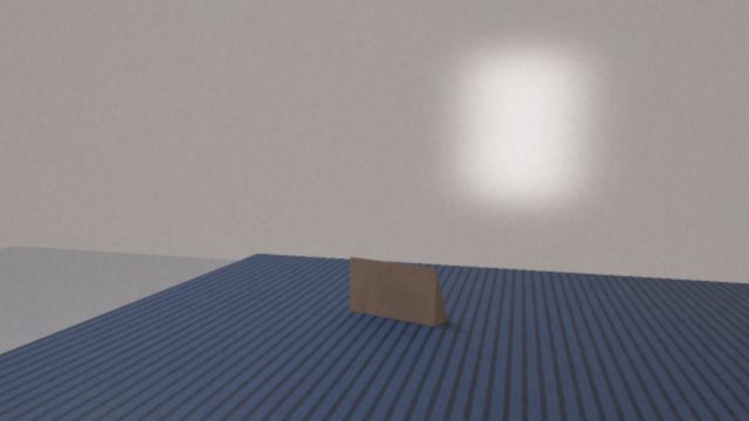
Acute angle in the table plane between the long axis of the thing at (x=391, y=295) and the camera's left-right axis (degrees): 33
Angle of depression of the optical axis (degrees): 5
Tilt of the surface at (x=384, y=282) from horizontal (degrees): 90
